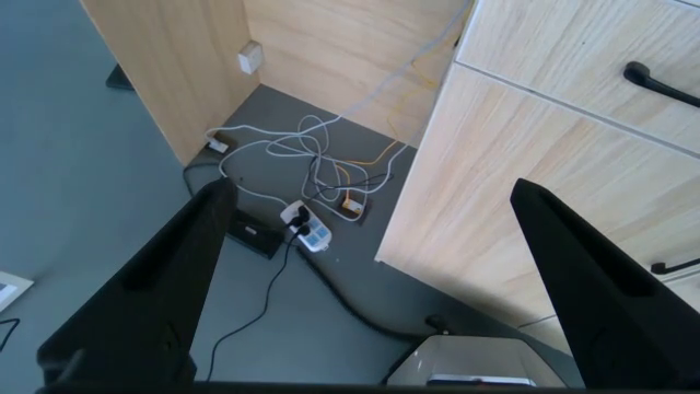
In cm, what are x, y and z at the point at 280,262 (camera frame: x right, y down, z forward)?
(-19.3, 16.9, 101.5)

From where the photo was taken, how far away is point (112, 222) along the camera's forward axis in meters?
1.025

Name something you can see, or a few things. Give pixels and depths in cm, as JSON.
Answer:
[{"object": "white power strip", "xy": [306, 228], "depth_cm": 104.1}, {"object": "grey floor", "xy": [89, 164], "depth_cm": 110.0}]

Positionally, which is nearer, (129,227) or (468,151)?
(468,151)

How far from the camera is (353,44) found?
988mm

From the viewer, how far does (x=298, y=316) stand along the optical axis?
956mm

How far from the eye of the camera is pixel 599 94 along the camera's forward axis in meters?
0.383

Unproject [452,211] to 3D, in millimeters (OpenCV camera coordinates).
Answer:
(187, 18, 665)

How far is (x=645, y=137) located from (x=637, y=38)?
4.78 inches

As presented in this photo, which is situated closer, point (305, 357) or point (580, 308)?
point (580, 308)

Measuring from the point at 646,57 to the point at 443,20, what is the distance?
57.3 centimetres

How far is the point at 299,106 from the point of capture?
124.2 cm

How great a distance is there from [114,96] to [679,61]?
1427 millimetres

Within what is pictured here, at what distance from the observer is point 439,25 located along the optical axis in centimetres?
84.7

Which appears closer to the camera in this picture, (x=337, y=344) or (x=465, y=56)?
(x=465, y=56)

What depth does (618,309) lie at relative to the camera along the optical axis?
80 millimetres

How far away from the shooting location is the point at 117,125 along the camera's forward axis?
1.171 m

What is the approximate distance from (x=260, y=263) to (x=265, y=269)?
0.023 m
